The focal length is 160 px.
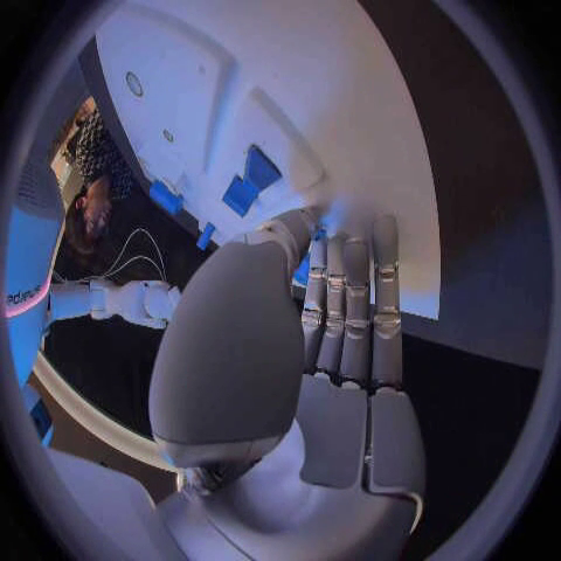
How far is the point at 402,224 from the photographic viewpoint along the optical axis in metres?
0.077

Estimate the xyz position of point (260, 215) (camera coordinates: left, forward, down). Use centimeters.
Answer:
(2.2, 15.0, -5.1)

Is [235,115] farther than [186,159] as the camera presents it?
No

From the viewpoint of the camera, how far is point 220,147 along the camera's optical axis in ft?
0.321

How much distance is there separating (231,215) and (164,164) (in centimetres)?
10.9

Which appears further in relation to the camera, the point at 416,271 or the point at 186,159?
the point at 186,159

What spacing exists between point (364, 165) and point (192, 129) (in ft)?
0.381

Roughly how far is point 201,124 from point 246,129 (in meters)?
0.040

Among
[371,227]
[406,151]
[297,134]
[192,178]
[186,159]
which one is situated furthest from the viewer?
[192,178]

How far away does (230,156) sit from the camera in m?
0.095

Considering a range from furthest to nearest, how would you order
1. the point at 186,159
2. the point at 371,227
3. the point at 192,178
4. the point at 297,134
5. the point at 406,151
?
the point at 192,178 → the point at 186,159 → the point at 371,227 → the point at 297,134 → the point at 406,151

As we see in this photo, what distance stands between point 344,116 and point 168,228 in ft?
2.627

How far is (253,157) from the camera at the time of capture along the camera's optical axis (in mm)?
78

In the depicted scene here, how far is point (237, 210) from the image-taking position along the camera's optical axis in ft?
0.391

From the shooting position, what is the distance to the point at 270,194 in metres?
0.111

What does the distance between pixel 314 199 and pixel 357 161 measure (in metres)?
0.039

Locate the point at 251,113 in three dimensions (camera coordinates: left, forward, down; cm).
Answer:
(1.5, 6.1, -6.5)

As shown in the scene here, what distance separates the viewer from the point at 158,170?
0.149 m

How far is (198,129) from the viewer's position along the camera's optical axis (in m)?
0.084

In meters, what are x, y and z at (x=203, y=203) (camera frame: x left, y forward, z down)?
(0.120, 0.216, -0.094)

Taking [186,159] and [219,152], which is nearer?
[219,152]

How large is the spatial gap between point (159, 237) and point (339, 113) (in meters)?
0.811

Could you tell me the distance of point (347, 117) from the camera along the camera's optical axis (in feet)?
0.164
